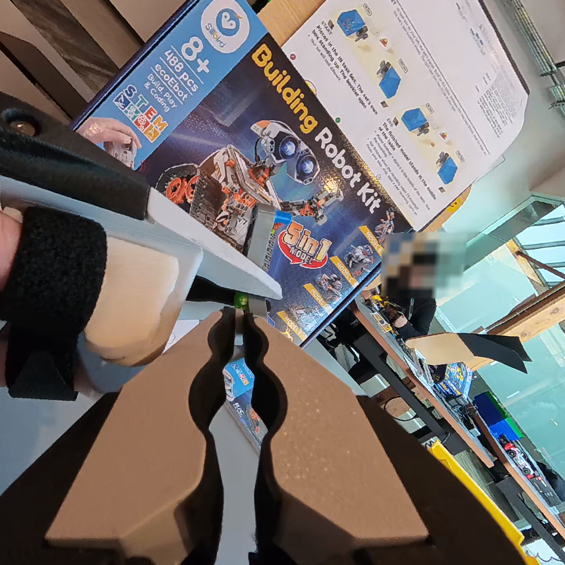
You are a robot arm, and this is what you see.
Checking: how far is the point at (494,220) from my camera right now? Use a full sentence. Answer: Seen from the camera, the point at (494,220) lies at a depth of 4828 mm.
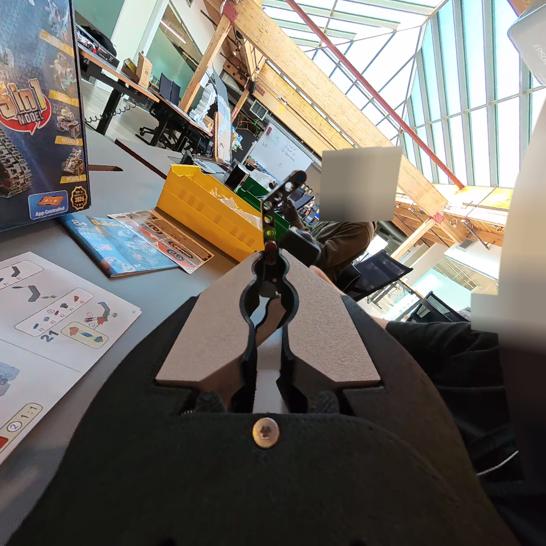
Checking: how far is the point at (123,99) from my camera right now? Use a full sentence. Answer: Seen from the camera, the point at (123,99) lies at a depth of 4729 mm.
